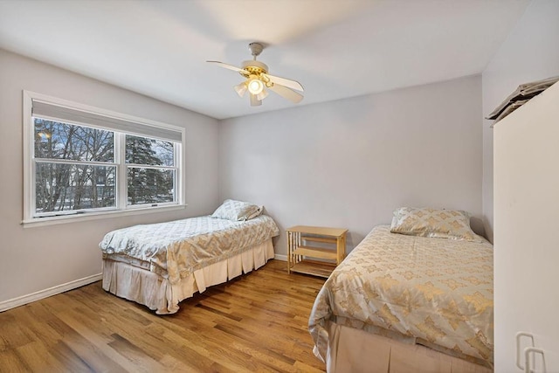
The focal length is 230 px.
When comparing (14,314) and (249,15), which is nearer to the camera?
(249,15)

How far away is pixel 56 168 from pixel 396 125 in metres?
4.09

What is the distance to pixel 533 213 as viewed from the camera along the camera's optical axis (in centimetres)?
62

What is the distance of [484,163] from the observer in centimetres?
254

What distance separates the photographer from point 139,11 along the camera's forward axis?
1.67 meters

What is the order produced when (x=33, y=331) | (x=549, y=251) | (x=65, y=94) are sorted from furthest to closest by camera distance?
(x=65, y=94)
(x=33, y=331)
(x=549, y=251)

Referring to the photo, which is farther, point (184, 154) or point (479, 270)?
point (184, 154)

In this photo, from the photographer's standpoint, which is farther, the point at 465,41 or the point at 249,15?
the point at 465,41

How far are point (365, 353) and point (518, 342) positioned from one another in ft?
3.15

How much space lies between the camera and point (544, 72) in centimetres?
146

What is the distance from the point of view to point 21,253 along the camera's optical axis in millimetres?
2316

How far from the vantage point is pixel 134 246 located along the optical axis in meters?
2.37

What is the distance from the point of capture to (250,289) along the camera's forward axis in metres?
2.76

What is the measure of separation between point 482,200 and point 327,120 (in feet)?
6.99

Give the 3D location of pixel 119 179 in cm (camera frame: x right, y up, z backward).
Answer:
(-214, 9, -309)

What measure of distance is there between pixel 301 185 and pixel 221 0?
101 inches

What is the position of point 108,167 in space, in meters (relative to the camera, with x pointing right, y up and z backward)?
(-2.22, 0.25, -3.02)

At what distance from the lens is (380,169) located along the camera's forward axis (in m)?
3.13

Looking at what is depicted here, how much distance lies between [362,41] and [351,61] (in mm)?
334

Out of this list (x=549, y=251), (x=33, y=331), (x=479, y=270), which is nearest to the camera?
(x=549, y=251)

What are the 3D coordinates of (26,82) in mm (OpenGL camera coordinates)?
(-2550, 1048, -2336)

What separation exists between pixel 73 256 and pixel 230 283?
182 centimetres

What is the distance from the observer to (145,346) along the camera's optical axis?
1764mm
